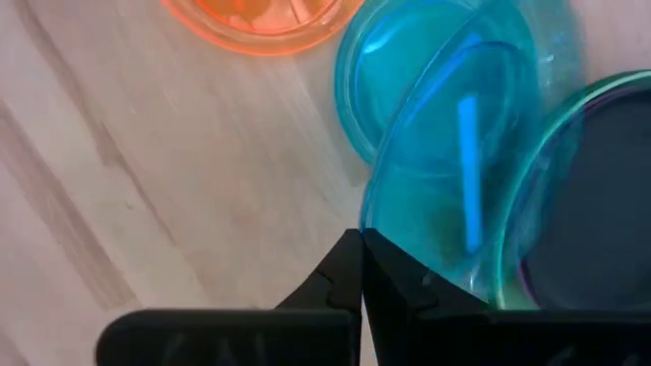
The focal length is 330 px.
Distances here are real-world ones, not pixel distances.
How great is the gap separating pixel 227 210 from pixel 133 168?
2.86 inches

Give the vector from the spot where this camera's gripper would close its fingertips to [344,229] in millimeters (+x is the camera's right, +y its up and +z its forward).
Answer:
(3, -18, 160)

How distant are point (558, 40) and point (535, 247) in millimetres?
169

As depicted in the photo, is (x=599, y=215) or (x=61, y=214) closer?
(x=61, y=214)

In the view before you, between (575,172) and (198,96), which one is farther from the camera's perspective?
(575,172)

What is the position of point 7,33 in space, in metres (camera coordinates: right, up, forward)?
(-0.204, 0.096, 0.208)

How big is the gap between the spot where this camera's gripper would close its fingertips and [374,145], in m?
0.157

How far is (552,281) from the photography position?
0.280m

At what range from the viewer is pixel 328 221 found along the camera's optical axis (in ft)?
0.871

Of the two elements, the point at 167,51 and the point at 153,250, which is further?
the point at 153,250

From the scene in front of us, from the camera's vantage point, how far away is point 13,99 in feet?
0.710

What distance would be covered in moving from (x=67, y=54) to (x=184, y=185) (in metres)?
0.113

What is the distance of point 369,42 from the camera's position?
0.241 m

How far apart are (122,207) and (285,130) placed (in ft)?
0.435

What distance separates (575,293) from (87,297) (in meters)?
0.403

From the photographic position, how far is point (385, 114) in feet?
0.833

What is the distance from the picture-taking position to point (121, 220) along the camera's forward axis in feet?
0.793

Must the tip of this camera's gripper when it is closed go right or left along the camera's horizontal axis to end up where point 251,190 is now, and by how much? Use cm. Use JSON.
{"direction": "left", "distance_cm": 6.9}

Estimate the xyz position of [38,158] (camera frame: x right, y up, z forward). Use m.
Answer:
(-0.201, 0.018, 0.225)

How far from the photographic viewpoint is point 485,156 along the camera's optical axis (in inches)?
10.13

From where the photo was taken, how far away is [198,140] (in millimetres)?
238

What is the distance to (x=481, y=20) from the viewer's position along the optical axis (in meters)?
0.243

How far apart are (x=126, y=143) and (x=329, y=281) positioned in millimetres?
223

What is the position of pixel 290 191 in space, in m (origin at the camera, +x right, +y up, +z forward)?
(-0.029, -0.006, 0.256)

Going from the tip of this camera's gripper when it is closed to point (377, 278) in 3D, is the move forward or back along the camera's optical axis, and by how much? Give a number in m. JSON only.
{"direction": "back", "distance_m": 0.029}
